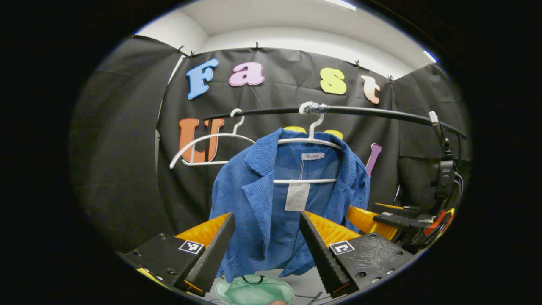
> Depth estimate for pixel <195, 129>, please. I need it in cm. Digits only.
68.4
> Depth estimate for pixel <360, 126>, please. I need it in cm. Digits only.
64.8
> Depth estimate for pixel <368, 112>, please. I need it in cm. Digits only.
18.7
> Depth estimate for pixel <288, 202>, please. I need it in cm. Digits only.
27.7
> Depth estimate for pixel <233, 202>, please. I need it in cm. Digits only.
22.7
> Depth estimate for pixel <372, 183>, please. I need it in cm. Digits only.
64.9
